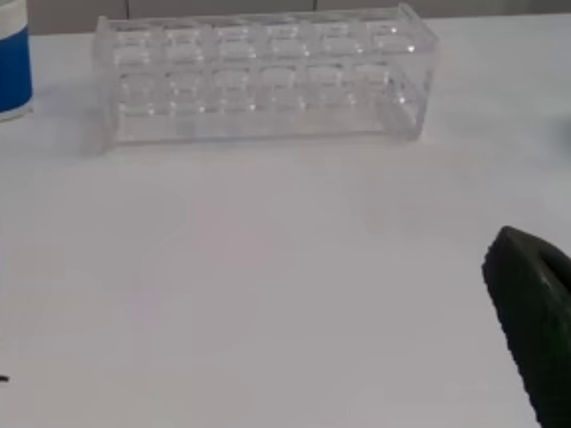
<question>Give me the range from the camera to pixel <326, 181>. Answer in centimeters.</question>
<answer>44.9 centimeters.</answer>
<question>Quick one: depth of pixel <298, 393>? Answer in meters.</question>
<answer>0.303 meters.</answer>
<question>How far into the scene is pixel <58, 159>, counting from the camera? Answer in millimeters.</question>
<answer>458 millimeters.</answer>
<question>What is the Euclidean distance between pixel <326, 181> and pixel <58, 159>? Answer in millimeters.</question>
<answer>194 millimeters.</answer>
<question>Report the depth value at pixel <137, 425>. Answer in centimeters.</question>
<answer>28.1 centimeters.</answer>
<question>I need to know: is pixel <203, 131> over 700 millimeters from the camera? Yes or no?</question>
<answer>No.</answer>
